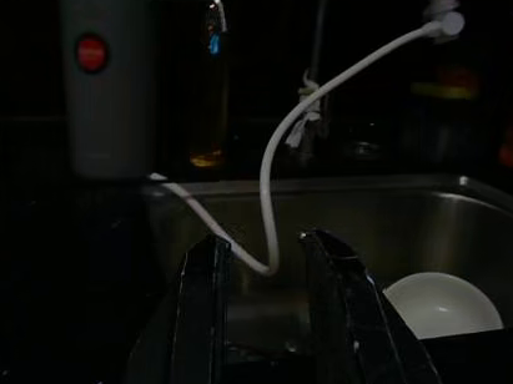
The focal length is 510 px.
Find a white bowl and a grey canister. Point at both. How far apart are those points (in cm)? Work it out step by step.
White bowl: at (438, 304), depth ~ 69.0 cm
Grey canister: at (105, 15), depth ~ 56.8 cm
Difference in the image plane ~ 55.3 cm
Depth difference = 69.0 - 56.8 = 12.2 cm
Distance = sqrt(difference in the image plane**2 + depth difference**2) = sqrt(55.3**2 + 12.2**2) = 56.6 cm
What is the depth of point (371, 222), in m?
0.764
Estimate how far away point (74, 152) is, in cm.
64.3
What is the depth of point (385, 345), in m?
0.073
